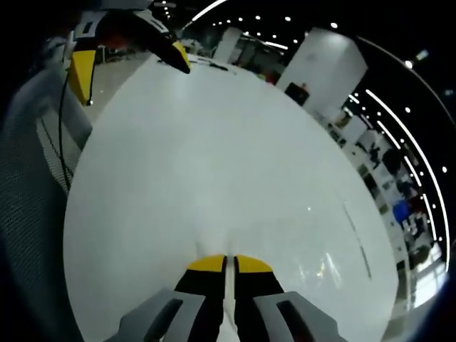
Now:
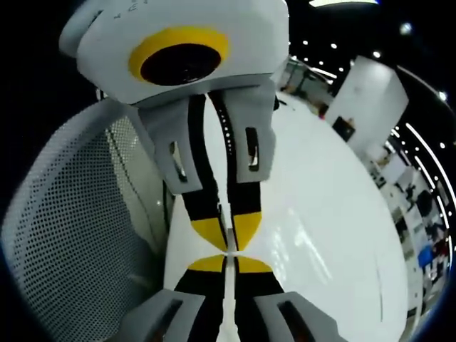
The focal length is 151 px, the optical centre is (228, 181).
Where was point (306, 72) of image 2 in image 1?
[259, 46]
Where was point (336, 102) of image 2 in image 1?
[288, 70]
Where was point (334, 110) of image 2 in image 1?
[286, 78]
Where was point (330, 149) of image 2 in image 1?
[275, 104]
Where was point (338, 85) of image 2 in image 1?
[290, 55]
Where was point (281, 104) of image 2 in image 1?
[220, 69]
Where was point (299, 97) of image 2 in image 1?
[251, 70]
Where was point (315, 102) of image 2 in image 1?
[268, 74]
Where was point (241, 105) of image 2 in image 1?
out of view
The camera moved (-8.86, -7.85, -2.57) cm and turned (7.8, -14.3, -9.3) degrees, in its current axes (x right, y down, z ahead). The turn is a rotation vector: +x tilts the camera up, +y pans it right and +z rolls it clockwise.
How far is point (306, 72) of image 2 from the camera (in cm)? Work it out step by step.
In image 1: (259, 46)
Lens distortion: too large to triangulate
Depth by eye ≈ 361.7 cm
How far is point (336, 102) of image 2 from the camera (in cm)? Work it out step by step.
In image 1: (288, 70)
Lens distortion: too large to triangulate
Depth by eye ≈ 224.7 cm
